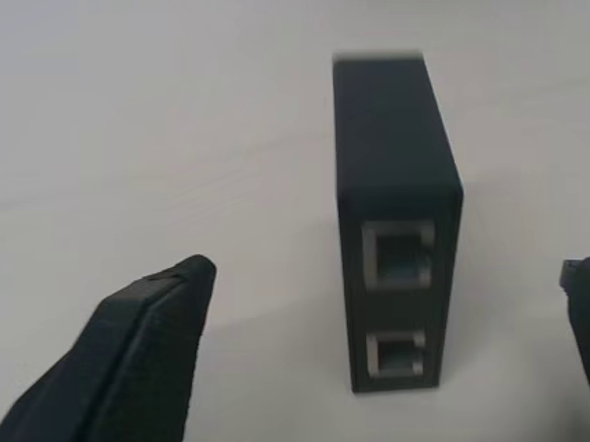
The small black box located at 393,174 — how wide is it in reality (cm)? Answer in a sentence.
The true width of the small black box located at 393,174 is 1.9 centimetres.

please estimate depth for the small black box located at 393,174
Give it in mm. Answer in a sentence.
The estimated depth of the small black box located at 393,174 from the camera is 87 millimetres.

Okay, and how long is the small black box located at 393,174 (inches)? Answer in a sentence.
At full length, the small black box located at 393,174 measures close to 2.8 inches.

